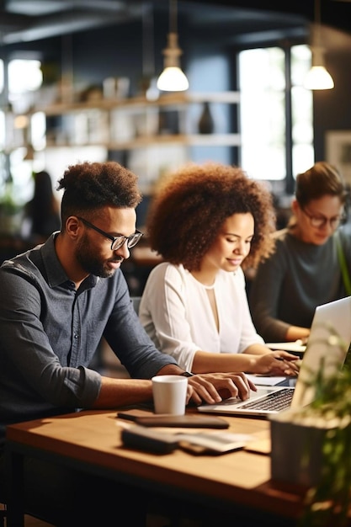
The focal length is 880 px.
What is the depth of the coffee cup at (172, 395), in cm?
210.7
